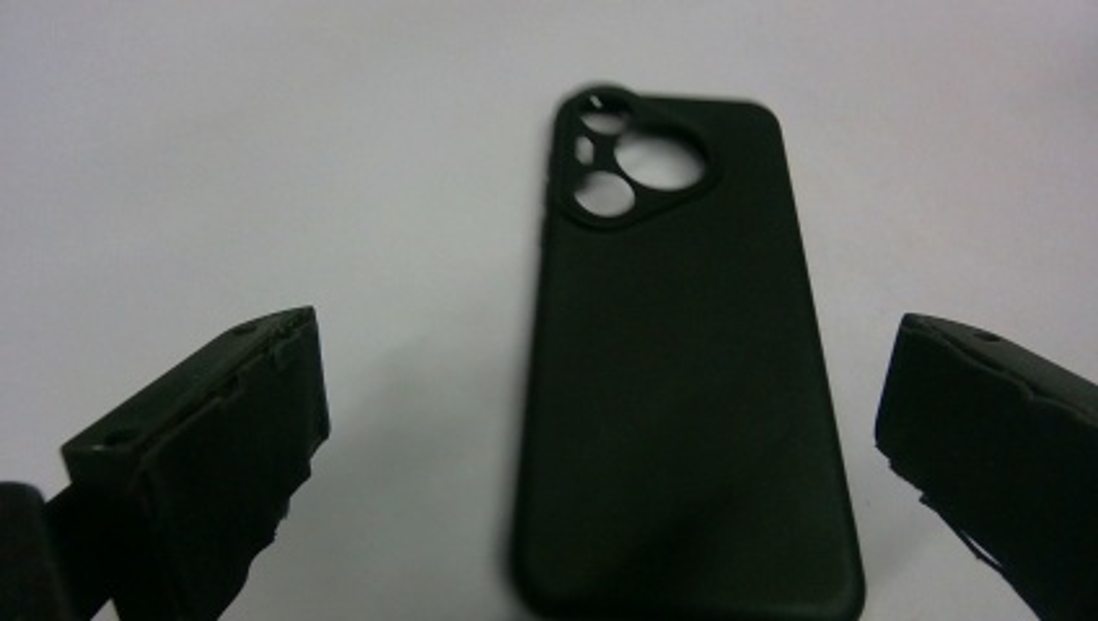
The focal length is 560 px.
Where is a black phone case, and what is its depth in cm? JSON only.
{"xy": [684, 518], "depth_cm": 12.6}
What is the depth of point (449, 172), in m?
0.191
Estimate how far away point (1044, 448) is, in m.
0.064
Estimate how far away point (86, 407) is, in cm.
15.0
